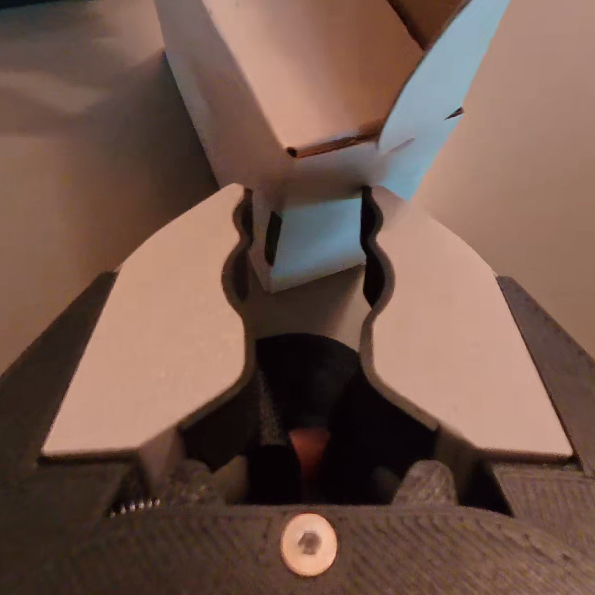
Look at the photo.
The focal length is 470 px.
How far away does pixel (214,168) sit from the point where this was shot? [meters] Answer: 0.207 m or so.
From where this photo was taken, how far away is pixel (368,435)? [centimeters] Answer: Estimated at 17.8 cm.
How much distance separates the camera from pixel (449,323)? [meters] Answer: Close to 0.084 m.
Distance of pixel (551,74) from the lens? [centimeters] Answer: 29.3 cm.
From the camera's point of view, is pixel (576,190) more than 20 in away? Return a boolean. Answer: False
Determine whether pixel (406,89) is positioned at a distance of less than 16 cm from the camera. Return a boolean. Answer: True
